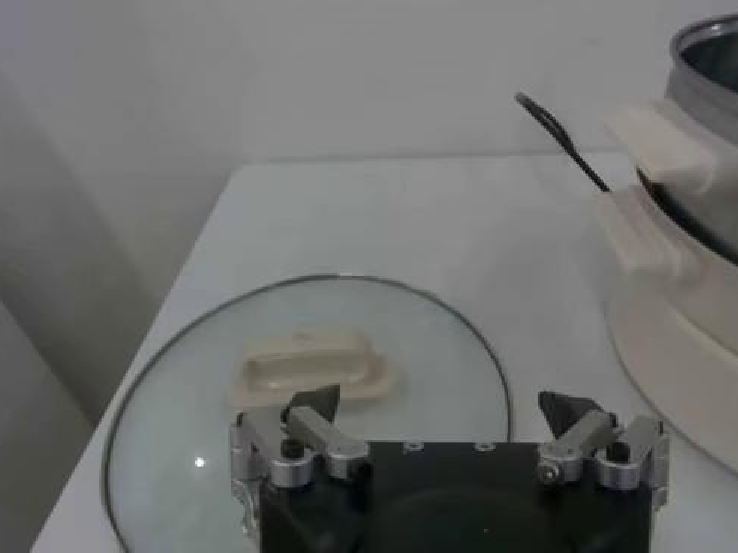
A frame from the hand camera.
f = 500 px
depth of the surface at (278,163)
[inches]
roughly 26.4in

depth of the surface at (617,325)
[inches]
roughly 14.7in

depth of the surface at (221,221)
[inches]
roughly 22.4in

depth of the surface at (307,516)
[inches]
roughly 5.1in

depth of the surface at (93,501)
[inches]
roughly 12.6in

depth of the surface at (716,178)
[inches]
roughly 8.8in

